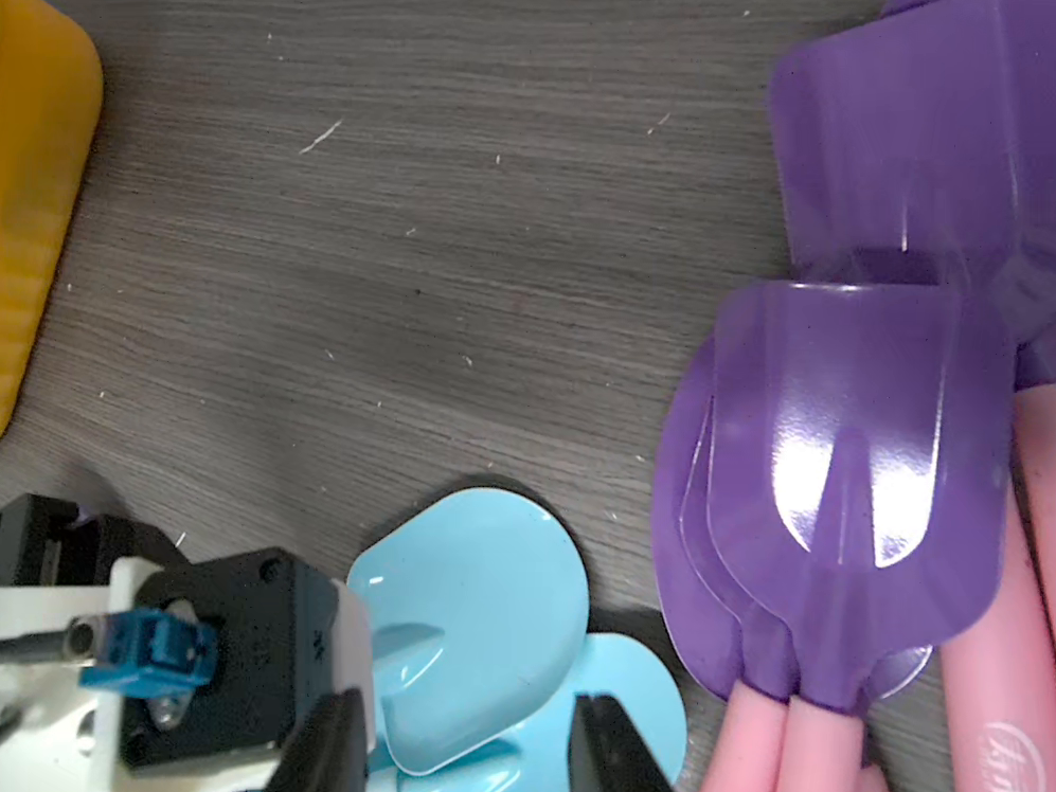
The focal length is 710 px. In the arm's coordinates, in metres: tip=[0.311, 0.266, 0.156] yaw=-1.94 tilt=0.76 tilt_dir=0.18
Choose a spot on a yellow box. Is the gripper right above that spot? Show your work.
Yellow box: pixel (29, 145)
Going straight down, the gripper lands at: (680, 578)
Error right in the image ≈ -0.271 m
Error up in the image ≈ 0.158 m
Image right, in the arm's axes = (cos(yaw), sin(yaw)) = (cos(-1.94), sin(-1.94)) = (-0.361, -0.933)
Image up, in the arm's axes = (-sin(yaw), cos(yaw)) = (0.933, -0.361)
Move = error right · image right + error up · image up = -0.271 · (-0.361, -0.933) + 0.158 · (0.933, -0.361) = (0.245, 0.196) m
Goal = tip + move = (0.311, 0.266) + (0.245, 0.196) = (0.556, 0.462) m
Length of the move = √(0.245² + 0.196²) = 0.314 m
Lined up (within 0.02 m)? 0.314 ≥ 0.02, so no
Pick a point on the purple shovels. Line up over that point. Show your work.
Purple shovels: pixel (932, 212)
Going straight down, the gripper lands at: (680, 578)
Error right in the image ≈ 0.070 m
Error up in the image ≈ 0.091 m
Image right, in the arm's axes = (cos(yaw), sin(yaw)) = (cos(-1.94), sin(-1.94)) = (-0.361, -0.933)
Image up, in the arm's axes = (-sin(yaw), cos(yaw)) = (0.933, -0.361)
Move = error right · image right + error up · image up = 0.070 · (-0.361, -0.933) + 0.091 · (0.933, -0.361) = (0.060, -0.098) m
Goal = tip + move = (0.311, 0.266) + (0.060, -0.098) = (0.371, 0.168) m
Length of the move = √(0.060² + (-0.098)²) = 0.115 m
Lined up already (within 0.02 m)? 0.115 ≥ 0.02, so no
